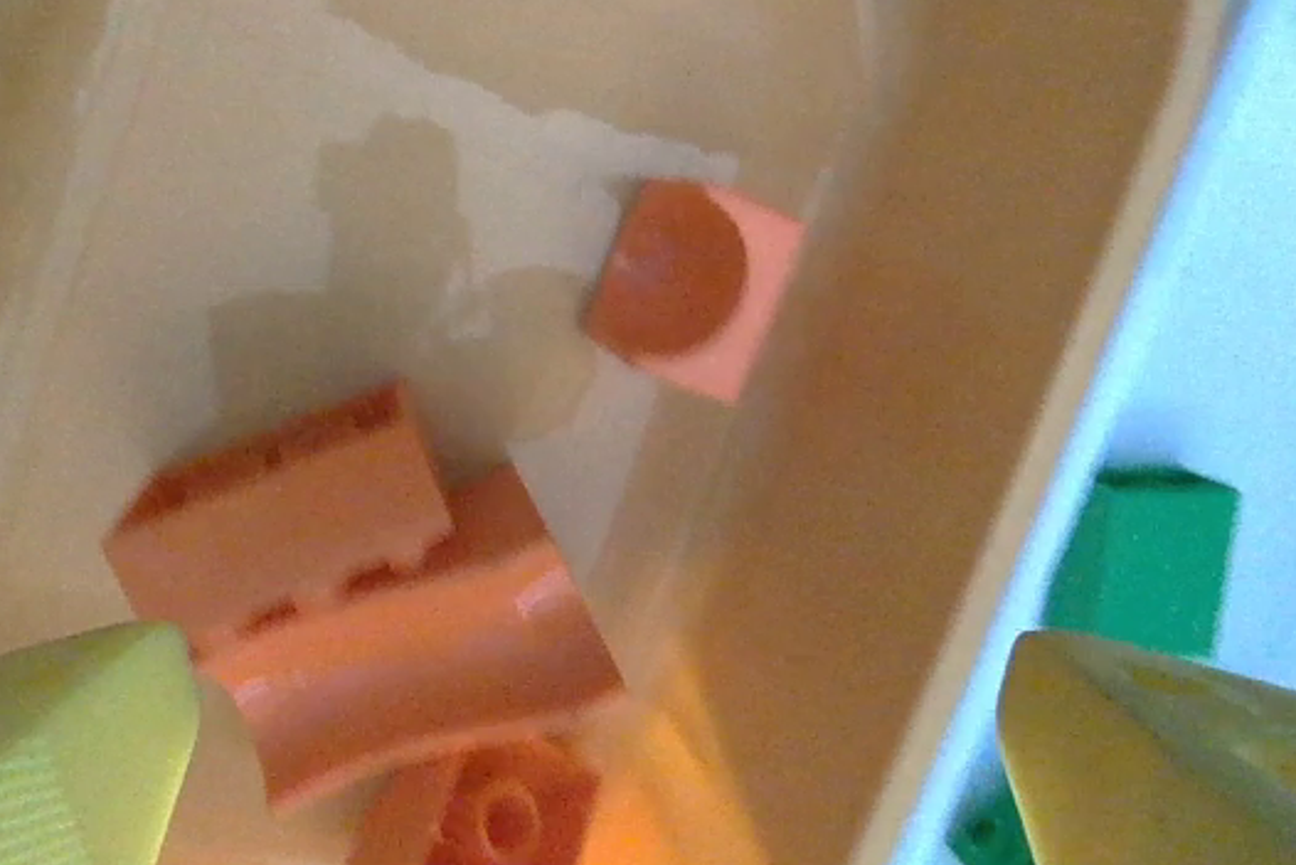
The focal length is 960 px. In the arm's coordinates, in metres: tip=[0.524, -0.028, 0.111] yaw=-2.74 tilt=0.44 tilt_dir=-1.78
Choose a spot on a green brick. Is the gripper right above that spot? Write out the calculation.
Green brick: at (1142, 572)
Spot straight below the gripper: (473, 450)
Gap right in the picture ≈ 0.137 m
Gap up in the picture ≈ -0.031 m
Picture right, in the arm's axes = (cos(yaw), sin(yaw)) = (cos(-2.74), sin(-2.74)) = (-0.920, -0.391)
Picture up, in the arm's axes = (-sin(yaw), cos(yaw)) = (0.391, -0.920)
Move = gap right * picture right + gap up * picture up = 0.137 * (-0.920, -0.391) + (-0.031) * (0.391, -0.920) = (-0.138, -0.025) m
Target = tip + move = (0.524, -0.028) + (-0.138, -0.025) = (0.386, -0.053) m
Length of the move = sqrt((-0.138)^2 + (-0.025)^2) = 0.140 m
Lined up (within 0.02 m)? 0.140 >= 0.02, so no
